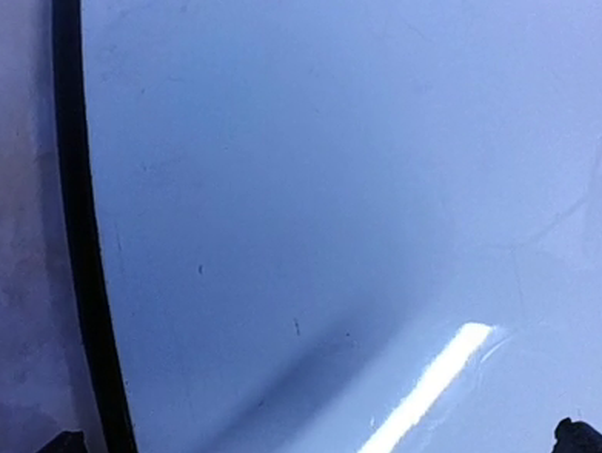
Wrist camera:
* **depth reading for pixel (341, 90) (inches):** 4.8
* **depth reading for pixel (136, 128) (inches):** 4.1
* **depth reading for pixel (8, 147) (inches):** 3.7
